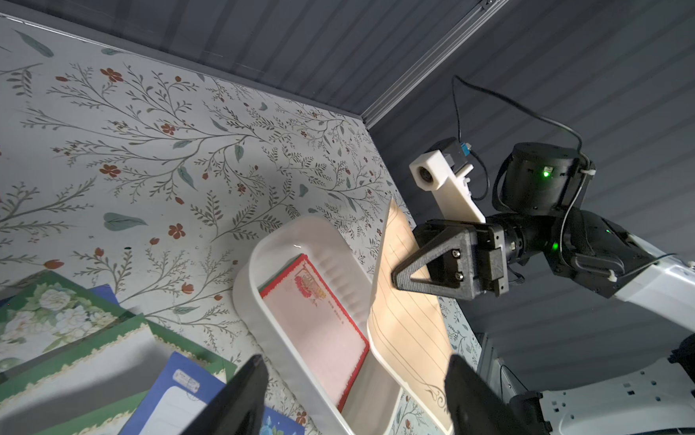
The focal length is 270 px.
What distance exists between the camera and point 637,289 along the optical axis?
0.843ft

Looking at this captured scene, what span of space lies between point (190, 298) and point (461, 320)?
0.653 meters

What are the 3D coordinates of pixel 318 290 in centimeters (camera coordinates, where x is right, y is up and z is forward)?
(-4.1, -10.0, 38.8)

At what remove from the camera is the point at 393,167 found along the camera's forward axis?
86.9 centimetres

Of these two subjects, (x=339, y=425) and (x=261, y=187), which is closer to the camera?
(x=339, y=425)

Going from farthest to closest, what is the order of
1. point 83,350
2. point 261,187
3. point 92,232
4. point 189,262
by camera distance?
point 261,187, point 189,262, point 92,232, point 83,350

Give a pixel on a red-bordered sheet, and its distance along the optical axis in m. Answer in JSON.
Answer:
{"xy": [316, 328], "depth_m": 0.359}

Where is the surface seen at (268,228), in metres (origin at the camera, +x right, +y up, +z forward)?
(-0.112, -0.016, 0.383)

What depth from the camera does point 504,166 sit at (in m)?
0.295

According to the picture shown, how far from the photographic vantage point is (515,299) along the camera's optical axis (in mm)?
726

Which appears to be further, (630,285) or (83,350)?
(630,285)

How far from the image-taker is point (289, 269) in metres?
0.370

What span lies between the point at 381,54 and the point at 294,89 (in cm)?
23.1

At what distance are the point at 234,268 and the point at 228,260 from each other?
0.037ft

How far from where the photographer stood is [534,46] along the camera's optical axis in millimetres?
626

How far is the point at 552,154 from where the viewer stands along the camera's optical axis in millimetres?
256

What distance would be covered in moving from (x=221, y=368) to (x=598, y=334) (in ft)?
2.763

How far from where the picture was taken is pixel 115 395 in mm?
206
